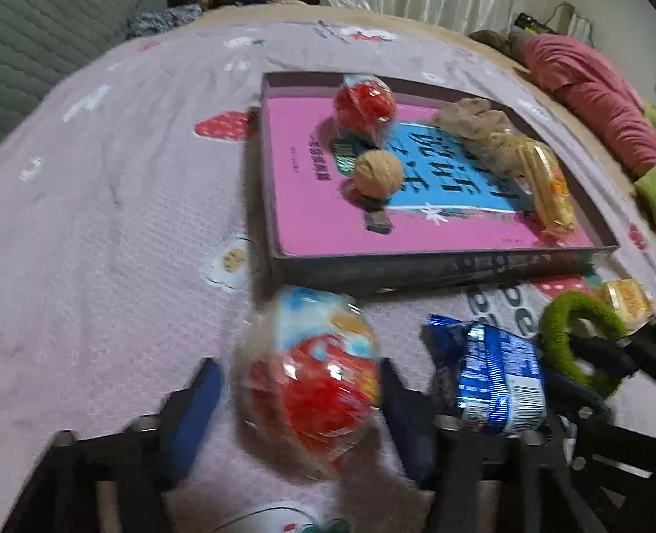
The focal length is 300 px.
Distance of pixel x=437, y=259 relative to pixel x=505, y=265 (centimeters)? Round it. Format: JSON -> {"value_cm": 6}
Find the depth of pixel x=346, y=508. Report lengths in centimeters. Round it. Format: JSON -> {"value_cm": 9}
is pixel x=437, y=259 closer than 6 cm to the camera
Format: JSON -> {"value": false}
